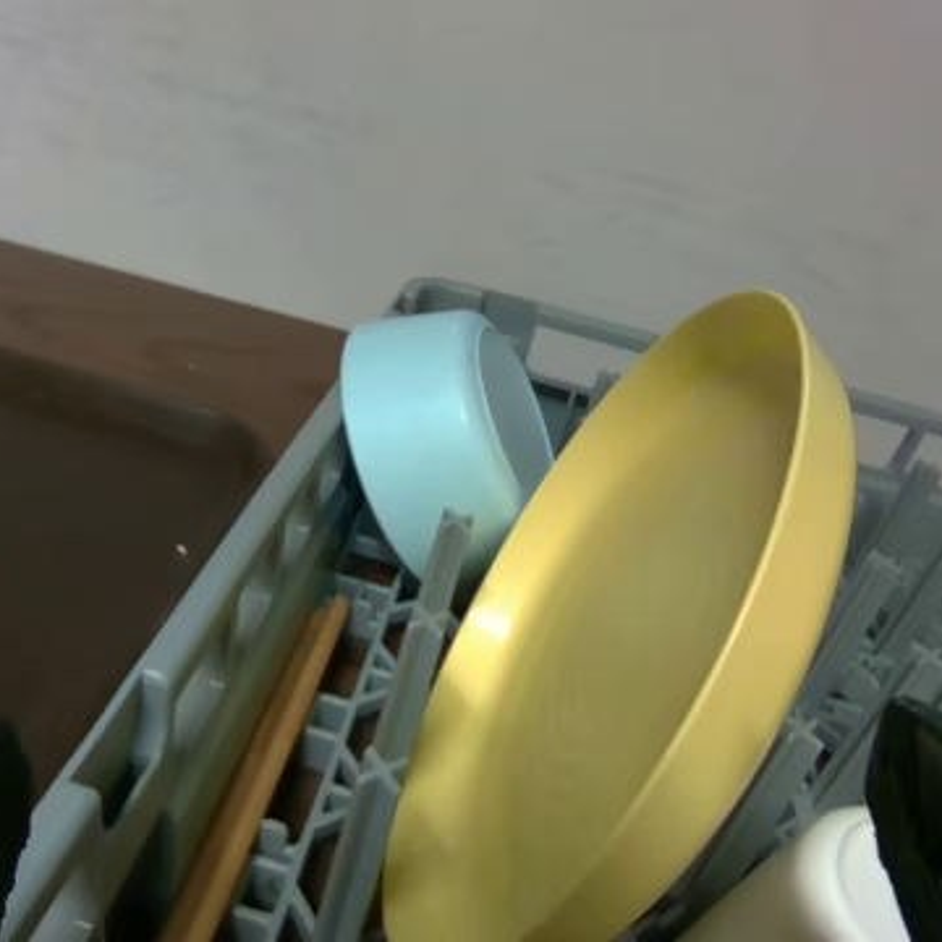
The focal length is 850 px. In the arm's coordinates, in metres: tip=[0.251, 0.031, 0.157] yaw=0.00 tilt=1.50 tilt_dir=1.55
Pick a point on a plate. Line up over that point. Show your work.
Plate: at (652, 652)
Spot straight below the gripper: below the picture
Error right in the picture ≈ 0.077 m
Error up in the picture ≈ 0.118 m
Picture right, in the arm's axes = (cos(yaw), sin(yaw)) = (cos(0.00), sin(0.00)) = (1.000, 0.000)
Picture up, in the arm's axes = (-sin(yaw), cos(yaw)) = (0.000, 1.000)
Move = error right × picture right + error up × picture up = 0.077 × (1.000, 0.000) + 0.118 × (0.000, 1.000) = (0.077, 0.118) m
Goal = tip + move = (0.251, 0.031) + (0.077, 0.118) = (0.328, 0.149) m
Distance to move = √(0.077² + 0.118²) = 0.141 m
Already lined up (within 0.02 m)? 0.141 ≥ 0.02, so no
